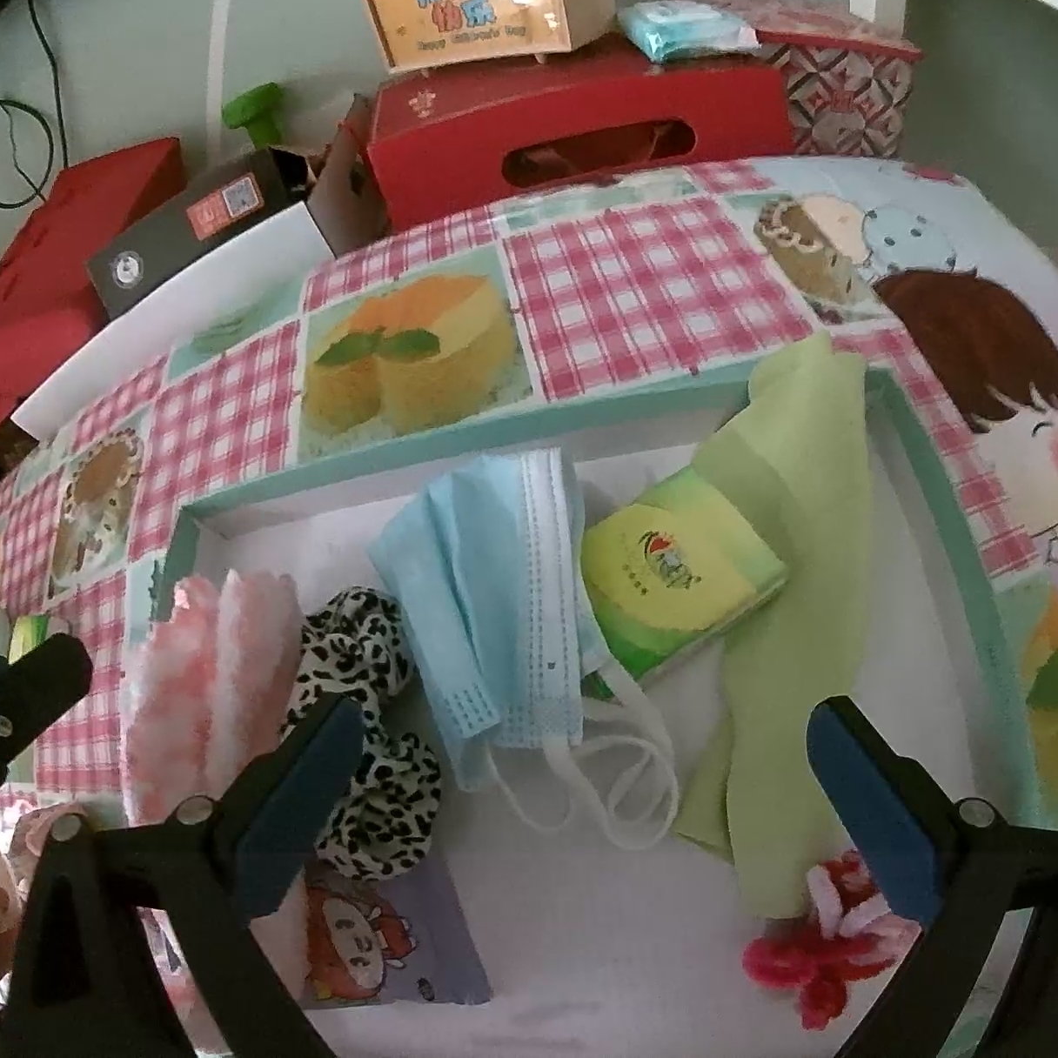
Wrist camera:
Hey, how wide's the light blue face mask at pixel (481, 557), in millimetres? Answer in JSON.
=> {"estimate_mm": 48}
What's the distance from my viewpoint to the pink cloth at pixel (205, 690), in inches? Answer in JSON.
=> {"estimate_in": 4.7}
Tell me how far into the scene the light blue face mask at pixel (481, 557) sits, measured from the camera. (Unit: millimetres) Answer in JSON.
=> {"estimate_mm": 148}
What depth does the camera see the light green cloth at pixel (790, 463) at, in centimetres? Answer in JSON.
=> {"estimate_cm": 16.0}
